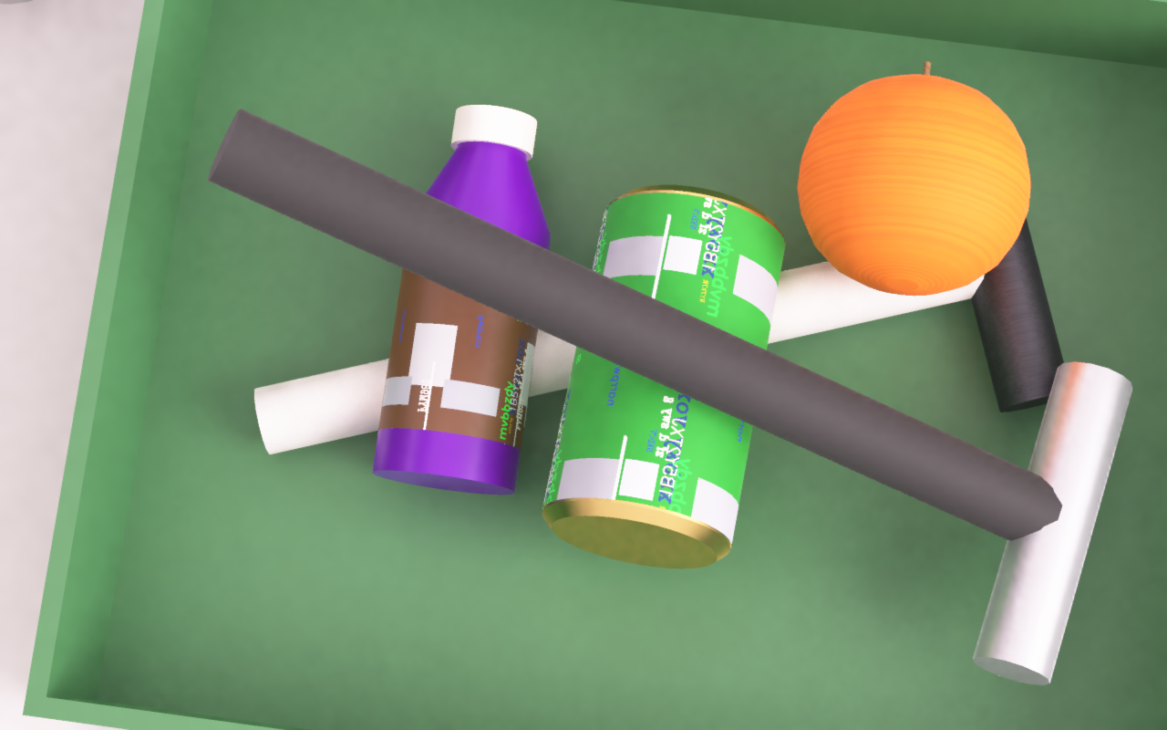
Tell me the distance between the bottle seen at (460,339) and the point at (474,205). [centimetres] Digits only. 4.8
Distance of the hammer seen at (736,378) from the lens (centimetres)? Digits only. 74.6
Depth of the point at (168,444) from the viewer (centimetres)? Digits only. 84.5
Guess how far the point at (345,118) is from the lens. [centimetres] Digits only. 86.3
